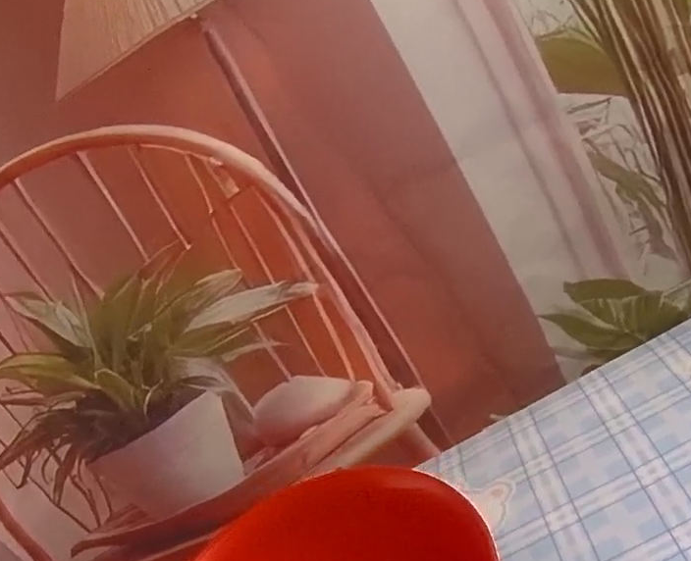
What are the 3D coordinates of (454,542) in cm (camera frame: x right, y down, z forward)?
(2.6, 6.2, 16.6)

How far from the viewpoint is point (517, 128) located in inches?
21.22

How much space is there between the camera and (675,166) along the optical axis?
0.544 meters

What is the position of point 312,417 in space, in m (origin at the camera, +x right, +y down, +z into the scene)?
(-0.028, 0.114, 0.611)

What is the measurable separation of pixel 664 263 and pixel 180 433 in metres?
0.432

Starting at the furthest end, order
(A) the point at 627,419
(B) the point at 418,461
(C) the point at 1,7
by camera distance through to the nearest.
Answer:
(B) the point at 418,461 > (C) the point at 1,7 > (A) the point at 627,419

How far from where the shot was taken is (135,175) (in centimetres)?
53.6

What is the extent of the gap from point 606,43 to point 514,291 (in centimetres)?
21.4

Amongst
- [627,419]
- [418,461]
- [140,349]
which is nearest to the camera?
[627,419]

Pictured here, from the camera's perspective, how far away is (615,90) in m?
0.525

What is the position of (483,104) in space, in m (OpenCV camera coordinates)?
(0.097, -0.134, 0.532)

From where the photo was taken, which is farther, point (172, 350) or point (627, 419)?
point (172, 350)

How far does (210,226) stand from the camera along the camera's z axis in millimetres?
553

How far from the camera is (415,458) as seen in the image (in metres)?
0.628

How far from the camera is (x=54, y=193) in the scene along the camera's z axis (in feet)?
1.758

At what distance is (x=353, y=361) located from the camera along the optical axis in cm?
60.2

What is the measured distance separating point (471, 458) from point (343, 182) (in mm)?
230

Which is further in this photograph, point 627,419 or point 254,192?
point 254,192

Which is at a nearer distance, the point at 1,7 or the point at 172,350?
the point at 1,7

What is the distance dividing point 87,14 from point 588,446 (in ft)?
1.471

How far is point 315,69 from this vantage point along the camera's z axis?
1.695 feet

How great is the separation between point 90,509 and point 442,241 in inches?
15.61

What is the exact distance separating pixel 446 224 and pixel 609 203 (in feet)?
0.429
